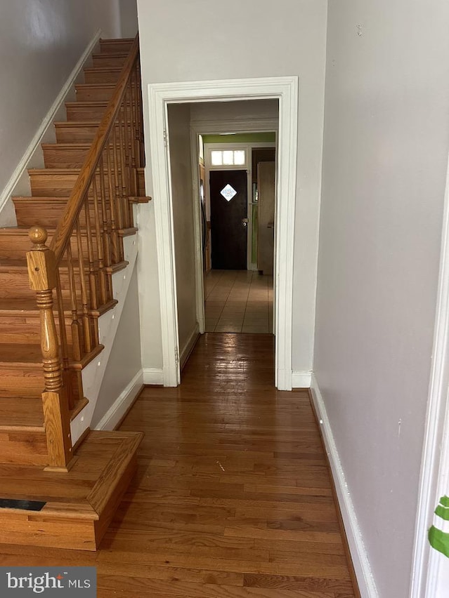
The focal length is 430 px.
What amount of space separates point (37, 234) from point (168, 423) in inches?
59.3

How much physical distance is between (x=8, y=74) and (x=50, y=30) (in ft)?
3.01

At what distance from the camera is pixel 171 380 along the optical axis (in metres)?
3.24

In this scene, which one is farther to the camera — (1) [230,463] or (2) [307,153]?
(2) [307,153]

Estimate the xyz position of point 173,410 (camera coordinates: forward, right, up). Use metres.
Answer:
(2.89, -0.34, -0.75)

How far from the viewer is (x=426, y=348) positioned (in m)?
0.95

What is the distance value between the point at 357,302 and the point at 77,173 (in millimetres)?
2446

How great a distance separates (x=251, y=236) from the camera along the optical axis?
8.26m

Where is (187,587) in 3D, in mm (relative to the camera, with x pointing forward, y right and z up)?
(1567, -136, -1054)

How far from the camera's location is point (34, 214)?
306 centimetres

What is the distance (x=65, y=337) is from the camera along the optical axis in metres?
1.95

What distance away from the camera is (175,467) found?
7.45 feet

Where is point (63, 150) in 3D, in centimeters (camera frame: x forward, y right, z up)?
(341, -128, 118)

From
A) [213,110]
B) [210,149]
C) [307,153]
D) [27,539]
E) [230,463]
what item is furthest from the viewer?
[210,149]

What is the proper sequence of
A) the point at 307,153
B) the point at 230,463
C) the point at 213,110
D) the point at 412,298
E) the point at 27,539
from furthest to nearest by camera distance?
1. the point at 213,110
2. the point at 307,153
3. the point at 230,463
4. the point at 27,539
5. the point at 412,298

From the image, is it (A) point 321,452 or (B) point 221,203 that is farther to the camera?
(B) point 221,203

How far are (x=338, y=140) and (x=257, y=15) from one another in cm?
113

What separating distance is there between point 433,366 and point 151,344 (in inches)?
101

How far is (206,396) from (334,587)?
1654 millimetres

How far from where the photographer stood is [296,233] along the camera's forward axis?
293 centimetres

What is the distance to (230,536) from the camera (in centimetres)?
179

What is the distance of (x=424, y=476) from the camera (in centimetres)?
94
